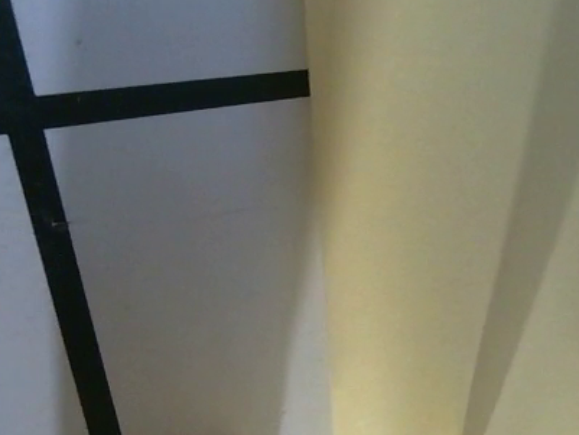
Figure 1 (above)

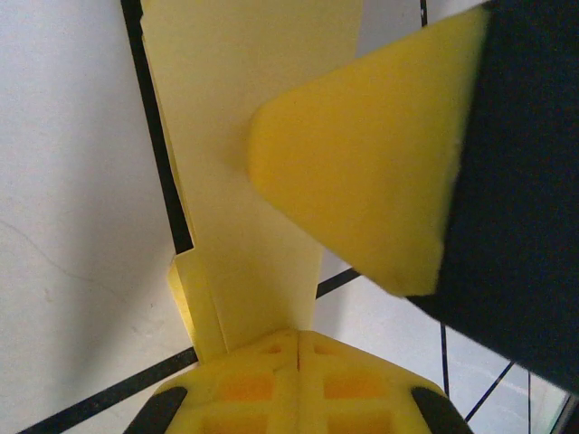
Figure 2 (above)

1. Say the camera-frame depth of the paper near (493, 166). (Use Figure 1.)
Approximately 0.106 m
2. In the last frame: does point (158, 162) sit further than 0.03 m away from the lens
Yes
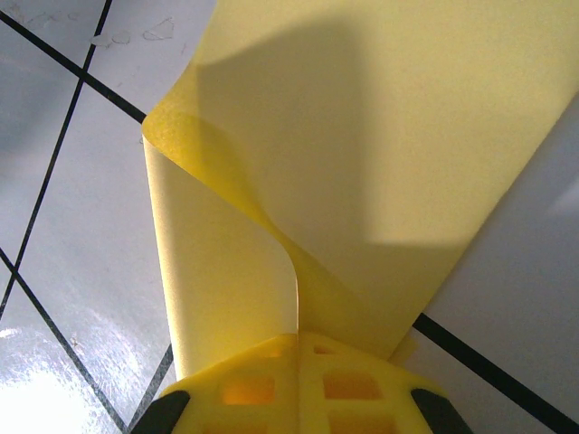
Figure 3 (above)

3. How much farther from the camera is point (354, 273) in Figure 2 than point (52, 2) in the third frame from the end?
0.038 m
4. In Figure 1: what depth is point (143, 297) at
Approximately 0.081 m
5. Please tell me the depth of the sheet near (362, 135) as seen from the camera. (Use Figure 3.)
Approximately 0.087 m
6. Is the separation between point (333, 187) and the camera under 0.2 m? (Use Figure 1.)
Yes
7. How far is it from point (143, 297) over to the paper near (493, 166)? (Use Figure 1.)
Approximately 0.067 m
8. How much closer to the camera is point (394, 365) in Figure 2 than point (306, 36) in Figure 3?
0.023 m
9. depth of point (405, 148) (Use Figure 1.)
Approximately 0.095 m
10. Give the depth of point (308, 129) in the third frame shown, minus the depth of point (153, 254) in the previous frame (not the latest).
0.023 m
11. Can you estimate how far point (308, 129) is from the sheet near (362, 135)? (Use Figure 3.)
Approximately 0.015 m
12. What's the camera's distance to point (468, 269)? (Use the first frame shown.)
Approximately 0.106 m
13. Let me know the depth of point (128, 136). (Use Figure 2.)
Approximately 0.066 m
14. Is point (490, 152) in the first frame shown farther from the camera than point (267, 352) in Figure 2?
Yes
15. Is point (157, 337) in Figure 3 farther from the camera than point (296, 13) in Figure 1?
Yes
